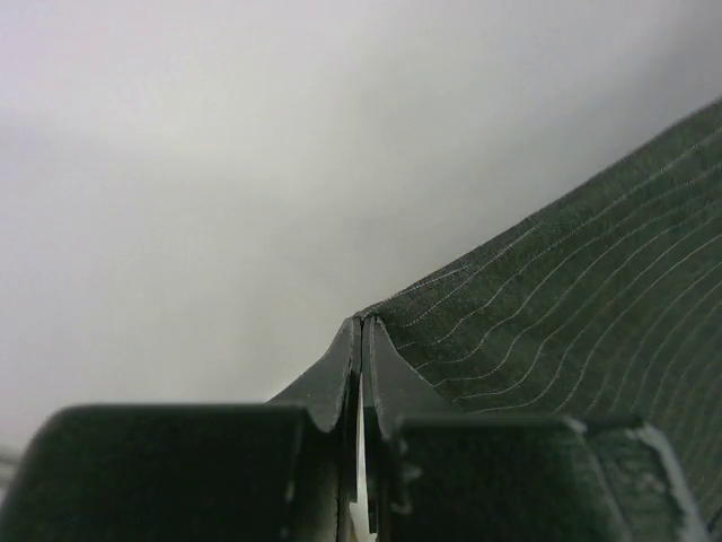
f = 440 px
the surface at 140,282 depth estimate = 38.0 cm
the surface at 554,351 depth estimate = 33.4 cm
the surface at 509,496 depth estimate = 3.0 cm
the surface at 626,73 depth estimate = 40.2 cm
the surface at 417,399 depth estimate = 8.1 cm
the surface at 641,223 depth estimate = 33.1 cm
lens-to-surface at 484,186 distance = 43.9 cm
